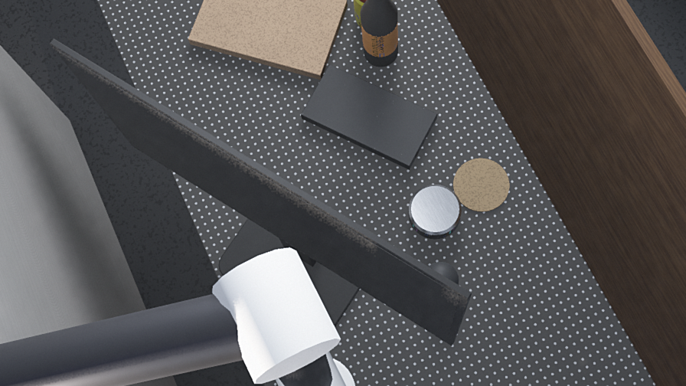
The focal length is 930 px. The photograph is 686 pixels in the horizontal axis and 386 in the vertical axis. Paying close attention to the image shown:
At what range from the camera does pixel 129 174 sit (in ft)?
8.241

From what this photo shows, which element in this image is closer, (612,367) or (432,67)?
(612,367)

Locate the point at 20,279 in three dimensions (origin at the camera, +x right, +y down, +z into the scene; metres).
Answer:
(-0.509, 0.137, 1.469)

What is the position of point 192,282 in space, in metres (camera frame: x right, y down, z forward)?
(-0.390, 0.233, 2.412)

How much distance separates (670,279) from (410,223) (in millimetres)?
556

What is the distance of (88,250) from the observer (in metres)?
2.048

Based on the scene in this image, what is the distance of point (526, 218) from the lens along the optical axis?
4.978 feet

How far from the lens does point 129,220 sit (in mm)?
2473

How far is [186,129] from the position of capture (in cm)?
106.7

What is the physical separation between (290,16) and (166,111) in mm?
616

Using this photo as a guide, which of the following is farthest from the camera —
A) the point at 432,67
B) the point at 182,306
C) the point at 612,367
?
the point at 432,67

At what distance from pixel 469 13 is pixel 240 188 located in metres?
1.167

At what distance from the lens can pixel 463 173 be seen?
154.3 cm

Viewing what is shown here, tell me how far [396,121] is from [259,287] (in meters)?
0.816

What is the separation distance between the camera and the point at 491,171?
1540mm

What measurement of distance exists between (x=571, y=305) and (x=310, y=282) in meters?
0.766

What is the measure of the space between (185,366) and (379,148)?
79.2 centimetres

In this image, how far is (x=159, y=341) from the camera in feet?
2.652

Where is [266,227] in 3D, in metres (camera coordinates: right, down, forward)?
(-0.113, 0.051, 1.361)

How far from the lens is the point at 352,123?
1564 mm

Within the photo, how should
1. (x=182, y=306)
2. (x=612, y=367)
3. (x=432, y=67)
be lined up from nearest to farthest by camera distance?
(x=182, y=306) < (x=612, y=367) < (x=432, y=67)
